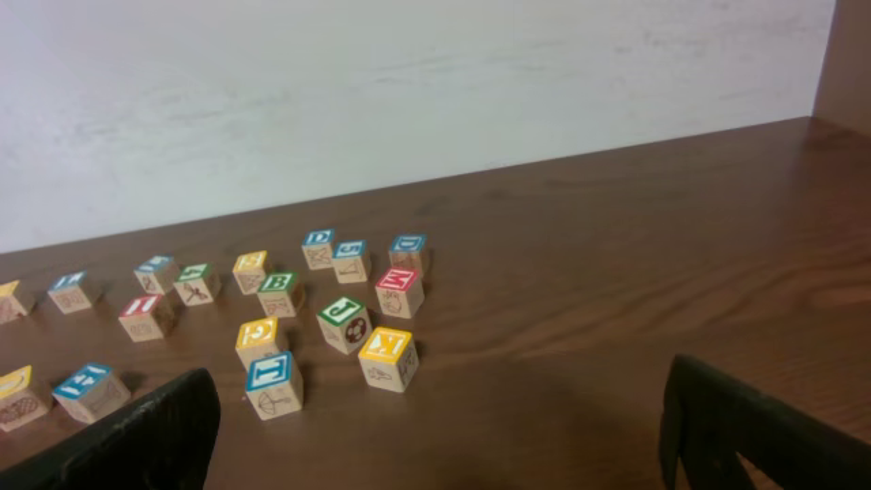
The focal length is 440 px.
Q1. Please say which way the yellow-faced cube at pixel (261, 340) must be moved horizontally for it to be centred in this photo.
A1. Right

Q2. what move in the camera's directions, left/right, up/down and forward/back, gets the wooden cube at pixel (274, 387) to where the block at pixel (388, 353) is?
A2. Right 7.5 centimeters, up 2.1 centimeters, forward 0.9 centimeters

Q3. For grasp planning: is the width of the wooden cube at pixel (274, 387) more than 2 centimeters? (Y/N)
A3. Y

Q4. Is the block at pixel (388, 353) too broad to fit between fingers with a 8 centimeters opening? (Y/N)
A4. N

